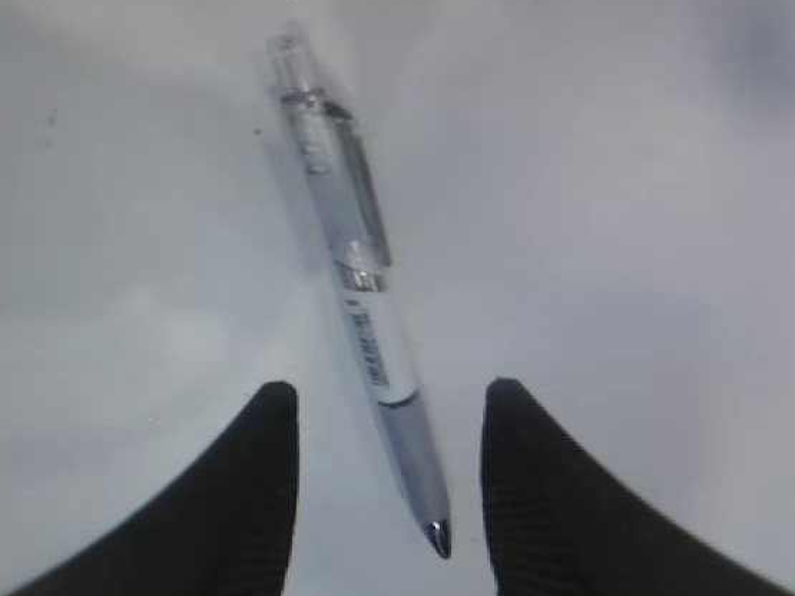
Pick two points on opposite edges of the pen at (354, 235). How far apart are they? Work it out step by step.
Physical size ≈ 14.6 cm
Opposite edges: (294, 36), (450, 546)
Size in pixels = sqrt((450 - 294)^2 + (546 - 36)^2) = 533 px
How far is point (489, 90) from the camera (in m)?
0.17
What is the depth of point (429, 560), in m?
0.21
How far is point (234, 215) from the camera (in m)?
0.18
